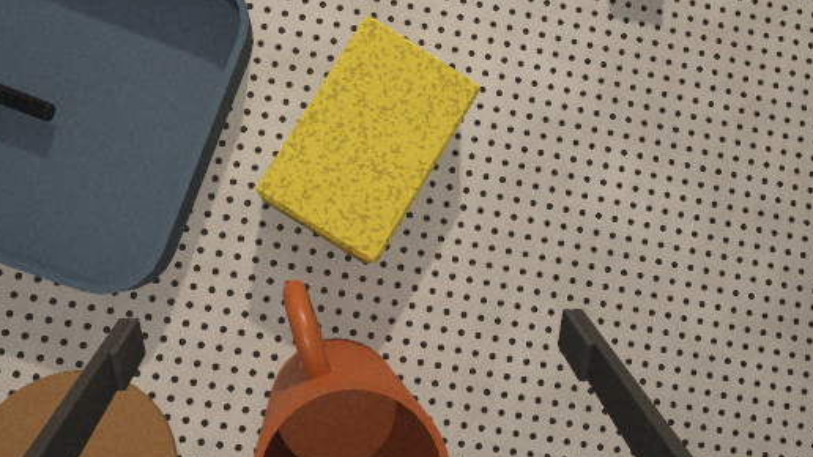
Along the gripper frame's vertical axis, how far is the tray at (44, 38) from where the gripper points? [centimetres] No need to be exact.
6 up
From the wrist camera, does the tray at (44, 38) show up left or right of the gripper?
left
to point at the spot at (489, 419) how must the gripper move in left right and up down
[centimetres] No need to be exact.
8 right, then 13 down
